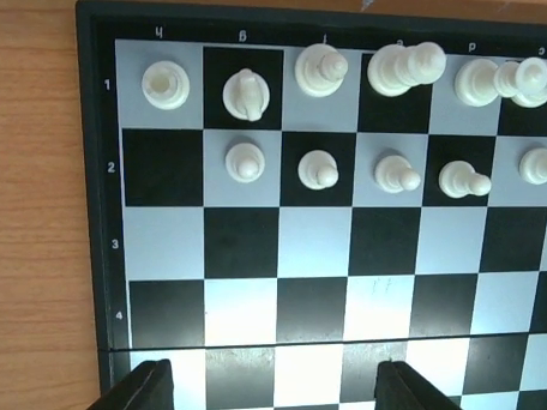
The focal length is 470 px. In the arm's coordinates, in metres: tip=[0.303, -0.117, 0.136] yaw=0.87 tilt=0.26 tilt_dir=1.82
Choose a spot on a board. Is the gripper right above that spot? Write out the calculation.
Board: at (272, 287)
Going straight down, the gripper lands at: (236, 247)
Offset right in the picture ≈ 0.015 m
Offset up in the picture ≈ -0.019 m
Picture right, in the arm's axes = (cos(yaw), sin(yaw)) = (cos(0.87), sin(0.87)) = (0.645, 0.764)
Picture up, in the arm's axes = (-sin(yaw), cos(yaw)) = (-0.764, 0.645)
Move = offset right × picture right + offset up × picture up = 0.015 × (0.645, 0.764) + (-0.019) × (-0.764, 0.645) = (0.024, -0.001) m
Goal = tip + move = (0.303, -0.117) + (0.024, -0.001) = (0.327, -0.118) m
Length of the move = √(0.024² + (-0.001)²) = 0.024 m
Lined up (within 0.02 m)? 0.024 ≥ 0.02, so no
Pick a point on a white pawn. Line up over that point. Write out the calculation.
White pawn: at (460, 181)
Going straight down, the gripper lands at: (236, 247)
Offset right in the picture ≈ 0.092 m
Offset up in the picture ≈ 0.028 m
Picture right, in the arm's axes = (cos(yaw), sin(yaw)) = (cos(0.87), sin(0.87)) = (0.645, 0.764)
Picture up, in the arm's axes = (-sin(yaw), cos(yaw)) = (-0.764, 0.645)
Move = offset right × picture right + offset up × picture up = 0.092 × (0.645, 0.764) + 0.028 × (-0.764, 0.645) = (0.038, 0.088) m
Goal = tip + move = (0.303, -0.117) + (0.038, 0.088) = (0.341, -0.029) m
Length of the move = √(0.038² + 0.088²) = 0.096 m
Lined up before moving (within 0.02 m)? 0.096 ≥ 0.02, so no
